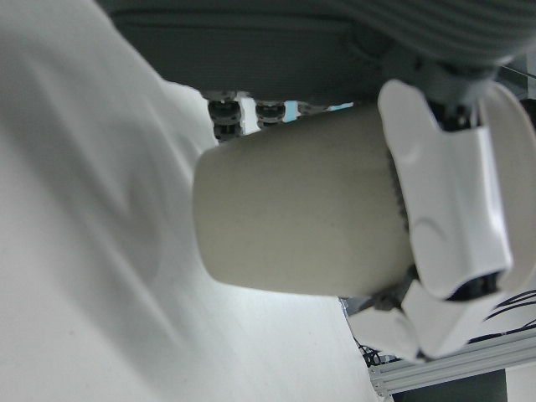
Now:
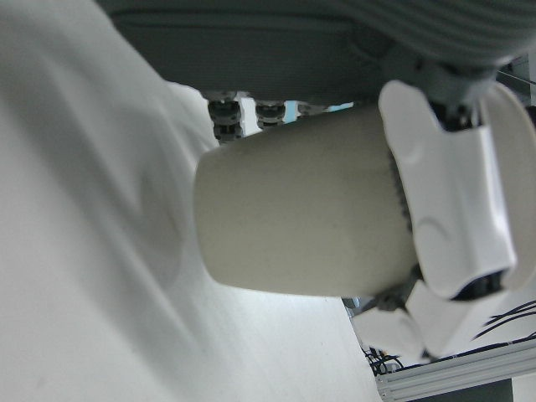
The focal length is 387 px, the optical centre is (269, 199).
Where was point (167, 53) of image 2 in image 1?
on the gripper
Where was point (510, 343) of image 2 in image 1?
[504, 334]
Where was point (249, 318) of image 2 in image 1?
[236, 313]
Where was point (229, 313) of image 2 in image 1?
[213, 308]
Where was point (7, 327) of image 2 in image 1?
out of view
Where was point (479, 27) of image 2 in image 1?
on the gripper
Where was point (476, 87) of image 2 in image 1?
on the gripper
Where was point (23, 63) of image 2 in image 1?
out of view
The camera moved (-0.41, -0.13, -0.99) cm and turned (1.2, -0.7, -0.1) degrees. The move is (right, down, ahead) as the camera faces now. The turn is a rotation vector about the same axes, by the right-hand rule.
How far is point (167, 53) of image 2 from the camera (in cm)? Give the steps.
Match in image 1: it moves with the camera, so can't triangulate
Depth ≈ 8.8 cm
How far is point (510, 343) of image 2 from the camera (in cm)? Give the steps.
Match in image 1: (504, 334)
Lens distortion: small
Corrected for the turn = (504, 334) rotated by (-1.2, 0.7, 0.1) degrees = (512, 345)
Shift in x = 512 - 510 = 2 px, too small to triangulate
Depth ≈ 78.7 cm
